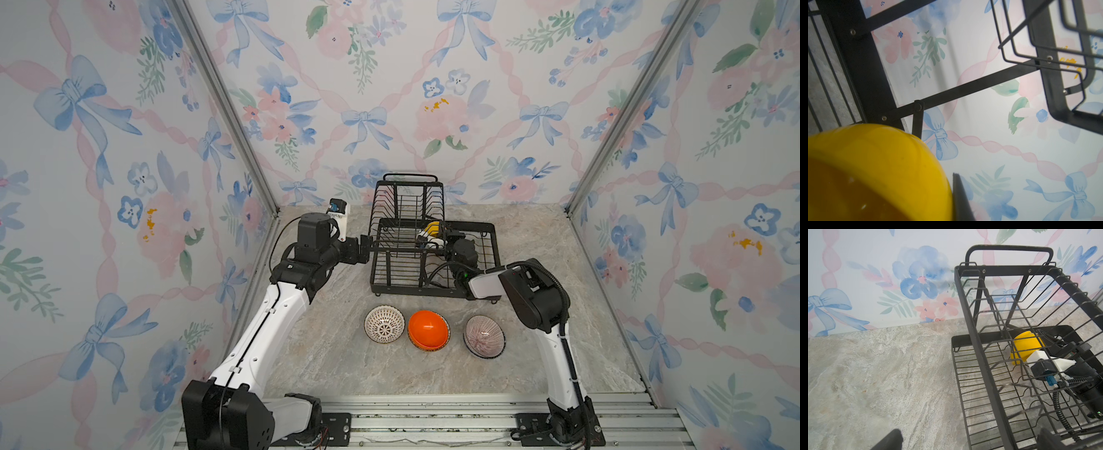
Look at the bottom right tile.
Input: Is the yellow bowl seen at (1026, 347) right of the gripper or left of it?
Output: right
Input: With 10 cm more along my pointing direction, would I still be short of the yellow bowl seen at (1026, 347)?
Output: yes
